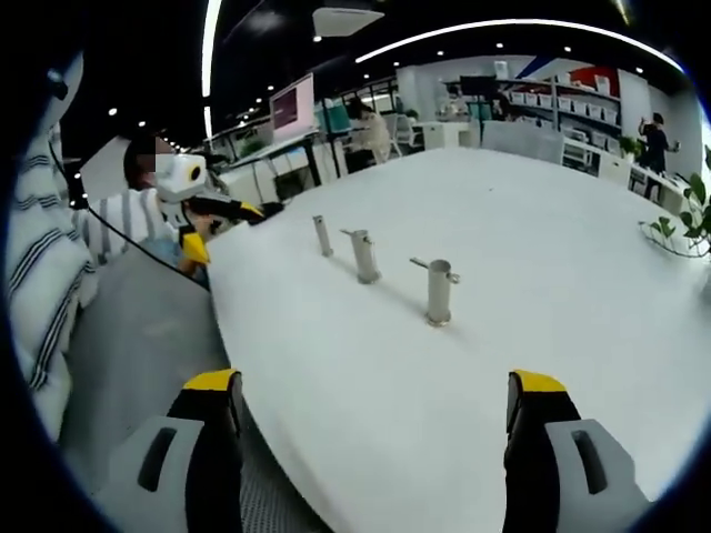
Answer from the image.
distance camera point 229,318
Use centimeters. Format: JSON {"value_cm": 27.9}
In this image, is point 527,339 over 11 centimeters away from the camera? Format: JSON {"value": true}
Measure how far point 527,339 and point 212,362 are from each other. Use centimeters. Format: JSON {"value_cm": 34.6}
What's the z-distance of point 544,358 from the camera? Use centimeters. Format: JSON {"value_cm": 15.6}
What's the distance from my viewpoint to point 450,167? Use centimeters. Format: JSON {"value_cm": 68.0}
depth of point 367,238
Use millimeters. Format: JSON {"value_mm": 253}
